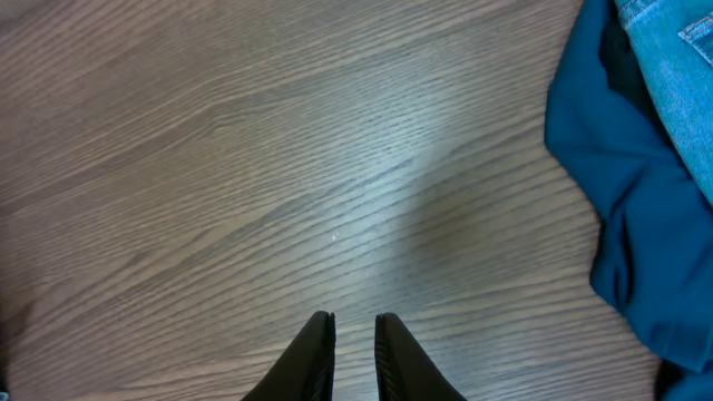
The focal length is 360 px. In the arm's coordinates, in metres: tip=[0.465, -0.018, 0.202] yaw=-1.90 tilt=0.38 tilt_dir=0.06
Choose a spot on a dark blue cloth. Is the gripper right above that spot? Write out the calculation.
Dark blue cloth: at (624, 191)
Going straight down, the gripper lands at: (391, 220)
Offset right in the picture ≈ 0.164 m
Offset up in the picture ≈ 0.028 m
Picture right, in the arm's axes = (cos(yaw), sin(yaw)) = (cos(-1.90), sin(-1.90)) = (-0.323, -0.946)
Picture up, in the arm's axes = (-sin(yaw), cos(yaw)) = (0.946, -0.323)
Move = offset right · picture right + offset up · picture up = 0.164 · (-0.323, -0.946) + 0.028 · (0.946, -0.323) = (-0.026, -0.164) m
New position = tip + move = (0.465, -0.018) + (-0.026, -0.164) = (0.439, -0.182) m
Length of the move = √((-0.026)² + (-0.164)²) = 0.166 m
Lined up (within 0.02 m)? 0.166 ≥ 0.02, so no
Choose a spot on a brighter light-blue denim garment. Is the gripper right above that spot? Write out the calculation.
Brighter light-blue denim garment: at (680, 77)
Going straight down, the gripper lands at: (391, 220)
Offset right in the picture ≈ 0.186 m
Offset up in the picture ≈ 0.103 m
Picture right, in the arm's axes = (cos(yaw), sin(yaw)) = (cos(-1.90), sin(-1.90)) = (-0.323, -0.946)
Picture up, in the arm's axes = (-sin(yaw), cos(yaw)) = (0.946, -0.323)
Move = offset right · picture right + offset up · picture up = 0.186 · (-0.323, -0.946) + 0.103 · (0.946, -0.323) = (0.037, -0.209) m
New position = tip + move = (0.465, -0.018) + (0.037, -0.209) = (0.502, -0.227) m
Length of the move = √(0.037² + (-0.209)²) = 0.212 m
Lined up (within 0.02 m)? 0.212 ≥ 0.02, so no
